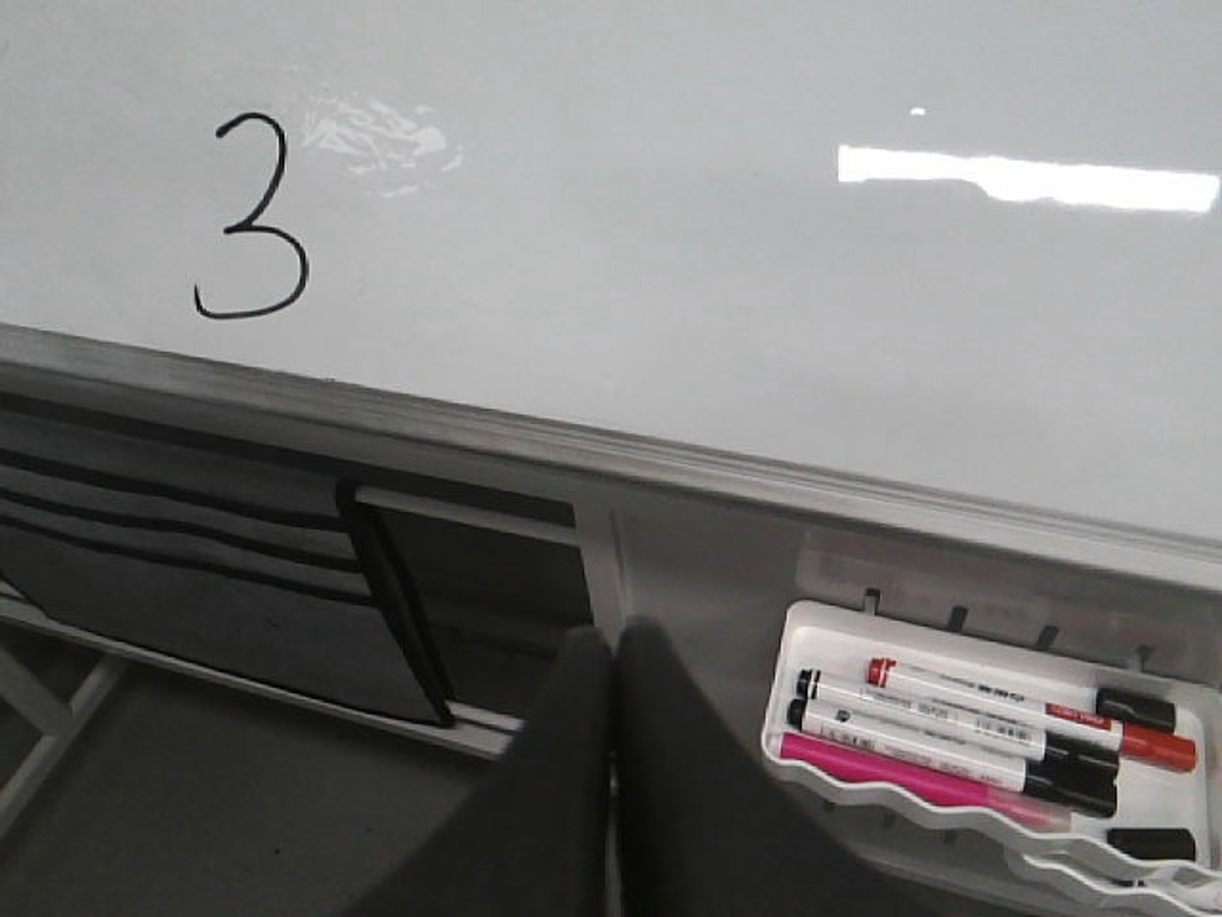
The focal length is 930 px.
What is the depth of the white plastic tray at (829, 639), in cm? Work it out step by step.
Actual size: about 8.7 cm
Edge pixels: (985, 833), (1024, 650)
Size in the image = sqrt((1024 - 985)^2 + (833 - 650)^2) = 187 px
Distance = focal length * actual size / size in the image = 930 * 8.7 / 187 = 43.3 cm
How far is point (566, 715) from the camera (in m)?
0.090
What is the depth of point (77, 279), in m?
0.437
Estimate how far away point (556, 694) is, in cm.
9.5
